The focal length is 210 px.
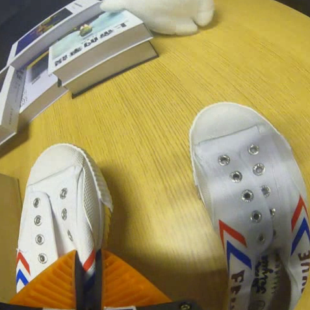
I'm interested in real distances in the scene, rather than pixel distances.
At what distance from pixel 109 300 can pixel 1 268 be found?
7.81 inches

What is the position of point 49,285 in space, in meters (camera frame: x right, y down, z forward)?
(-0.048, 0.078, 0.080)

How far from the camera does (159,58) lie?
0.30 metres

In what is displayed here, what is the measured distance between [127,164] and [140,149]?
2.5cm

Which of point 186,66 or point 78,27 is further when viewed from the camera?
point 78,27

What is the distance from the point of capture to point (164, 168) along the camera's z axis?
0.747 feet

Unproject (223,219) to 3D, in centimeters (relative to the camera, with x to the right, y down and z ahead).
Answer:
(5.4, 5.3, 14.8)

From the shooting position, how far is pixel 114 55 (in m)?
0.28

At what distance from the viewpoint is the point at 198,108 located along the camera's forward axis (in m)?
0.24

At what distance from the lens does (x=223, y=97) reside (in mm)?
236

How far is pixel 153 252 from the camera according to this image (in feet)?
0.63

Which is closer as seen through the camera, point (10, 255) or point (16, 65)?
point (10, 255)

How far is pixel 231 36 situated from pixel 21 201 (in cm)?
45.0

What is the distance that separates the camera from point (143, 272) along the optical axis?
187 mm

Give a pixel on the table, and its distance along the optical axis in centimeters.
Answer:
(160, 123), 25.2 centimeters

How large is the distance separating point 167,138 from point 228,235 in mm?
138

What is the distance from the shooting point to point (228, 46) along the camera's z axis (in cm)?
26.3

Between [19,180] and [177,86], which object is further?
[19,180]
